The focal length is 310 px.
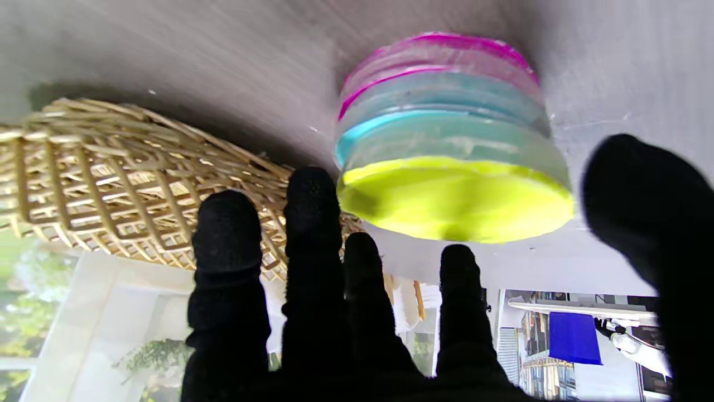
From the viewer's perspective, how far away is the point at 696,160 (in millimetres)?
156

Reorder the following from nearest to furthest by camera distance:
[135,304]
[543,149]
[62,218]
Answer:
[543,149] < [62,218] < [135,304]

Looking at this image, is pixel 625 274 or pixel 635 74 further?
pixel 625 274

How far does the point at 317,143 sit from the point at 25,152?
0.138m

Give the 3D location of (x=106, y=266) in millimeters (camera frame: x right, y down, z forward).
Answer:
(-385, 102, 450)

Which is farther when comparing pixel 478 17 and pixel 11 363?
pixel 11 363

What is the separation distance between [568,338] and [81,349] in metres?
2.175

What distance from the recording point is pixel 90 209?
0.137 metres

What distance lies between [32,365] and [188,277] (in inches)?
8.02

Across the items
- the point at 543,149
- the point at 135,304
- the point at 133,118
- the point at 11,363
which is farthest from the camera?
the point at 135,304

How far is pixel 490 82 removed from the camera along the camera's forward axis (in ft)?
0.316

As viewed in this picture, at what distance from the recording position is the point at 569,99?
0.416ft

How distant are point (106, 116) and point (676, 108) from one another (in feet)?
0.881

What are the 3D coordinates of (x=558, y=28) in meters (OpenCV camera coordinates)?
(0.063, -0.055, 0.098)

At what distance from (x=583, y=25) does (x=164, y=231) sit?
0.188m

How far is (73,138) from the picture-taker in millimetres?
139

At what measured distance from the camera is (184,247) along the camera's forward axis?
14.8 cm

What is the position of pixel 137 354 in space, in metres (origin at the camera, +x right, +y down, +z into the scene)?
(-0.340, 0.236, 0.453)

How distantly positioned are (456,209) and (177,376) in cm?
57.7

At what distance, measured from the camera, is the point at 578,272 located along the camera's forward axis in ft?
1.515

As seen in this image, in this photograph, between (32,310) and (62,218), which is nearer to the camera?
(62,218)

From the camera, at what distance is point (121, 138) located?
0.492 ft

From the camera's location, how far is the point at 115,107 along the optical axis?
6.49 inches
